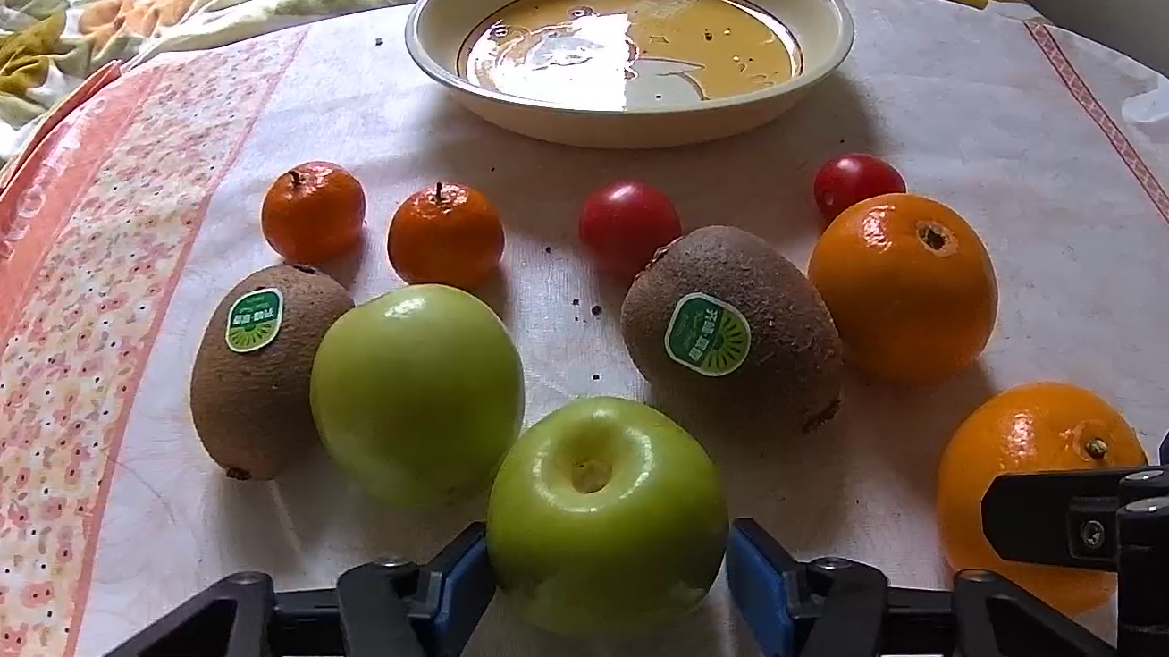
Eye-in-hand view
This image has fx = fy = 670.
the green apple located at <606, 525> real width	0.048 m
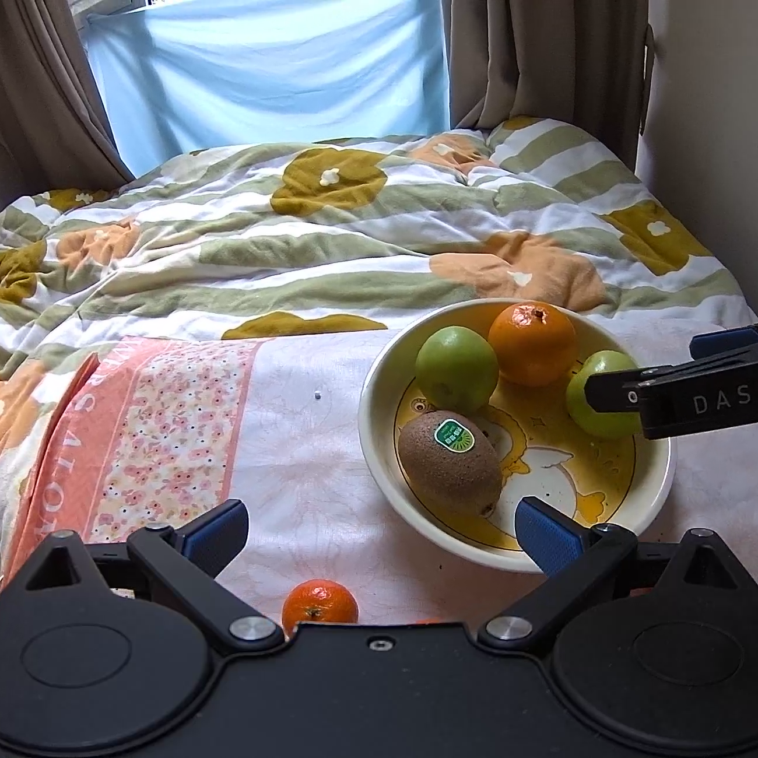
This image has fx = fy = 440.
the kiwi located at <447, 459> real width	0.048 m
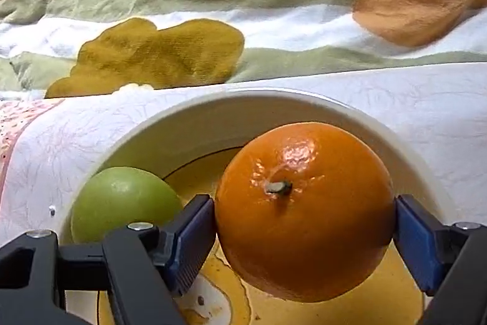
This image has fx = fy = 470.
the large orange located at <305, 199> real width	0.050 m
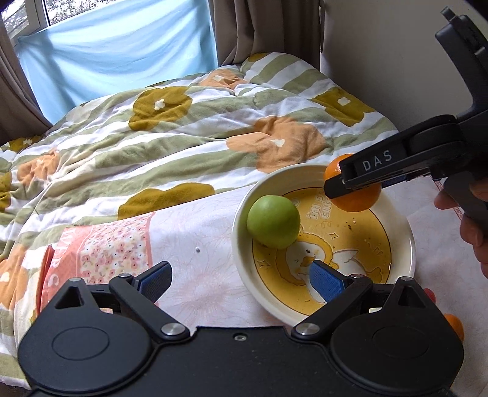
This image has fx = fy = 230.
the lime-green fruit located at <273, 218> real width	0.052 m
